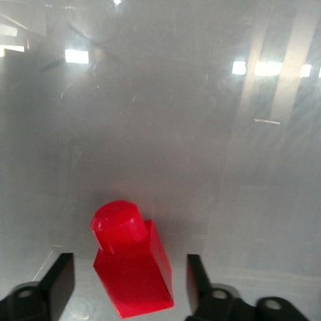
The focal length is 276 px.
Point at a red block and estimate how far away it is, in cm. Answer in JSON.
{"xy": [130, 273], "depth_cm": 13.5}
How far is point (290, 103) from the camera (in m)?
0.137
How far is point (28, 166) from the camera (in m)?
0.158
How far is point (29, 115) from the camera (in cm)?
14.8
